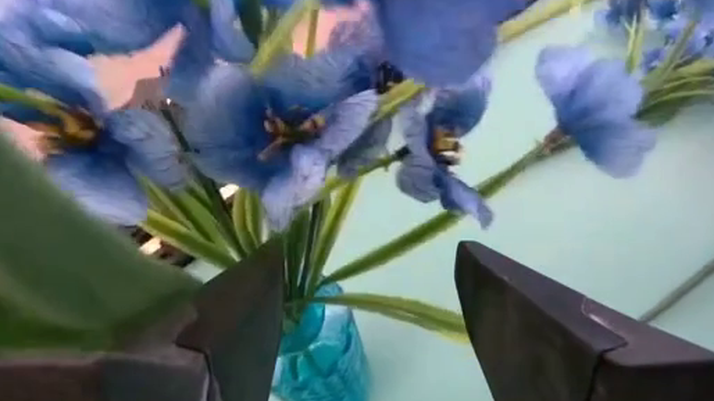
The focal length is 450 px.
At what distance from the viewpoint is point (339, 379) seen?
235mm

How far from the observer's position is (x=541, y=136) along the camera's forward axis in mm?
378

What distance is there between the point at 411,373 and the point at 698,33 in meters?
0.366

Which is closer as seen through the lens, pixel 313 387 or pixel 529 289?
pixel 529 289

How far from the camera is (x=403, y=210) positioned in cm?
35.2

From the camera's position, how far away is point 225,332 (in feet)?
0.210

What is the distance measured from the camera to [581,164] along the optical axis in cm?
36.1

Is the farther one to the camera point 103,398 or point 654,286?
point 654,286

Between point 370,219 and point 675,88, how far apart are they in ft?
0.863

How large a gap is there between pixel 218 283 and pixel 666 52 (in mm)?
440

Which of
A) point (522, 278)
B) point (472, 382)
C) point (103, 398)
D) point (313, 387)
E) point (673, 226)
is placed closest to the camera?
point (103, 398)

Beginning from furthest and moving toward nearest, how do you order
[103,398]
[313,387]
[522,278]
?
[313,387], [522,278], [103,398]

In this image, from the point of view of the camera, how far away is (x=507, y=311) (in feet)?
0.272

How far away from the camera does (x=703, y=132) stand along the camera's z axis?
1.204 ft

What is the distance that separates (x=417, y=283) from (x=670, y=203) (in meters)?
0.193

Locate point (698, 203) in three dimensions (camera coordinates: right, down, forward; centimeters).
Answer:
(24.4, 0.2, 33.6)

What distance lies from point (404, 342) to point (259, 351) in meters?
0.233

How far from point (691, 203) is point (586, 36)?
0.189 m

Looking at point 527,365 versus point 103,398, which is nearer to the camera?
point 103,398

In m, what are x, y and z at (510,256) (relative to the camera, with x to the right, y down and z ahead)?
(0.107, 0.039, 0.326)

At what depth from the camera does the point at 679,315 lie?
0.295m

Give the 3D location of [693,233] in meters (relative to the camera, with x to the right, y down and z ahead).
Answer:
(0.232, 0.023, 0.324)

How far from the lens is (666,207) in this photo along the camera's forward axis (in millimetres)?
336
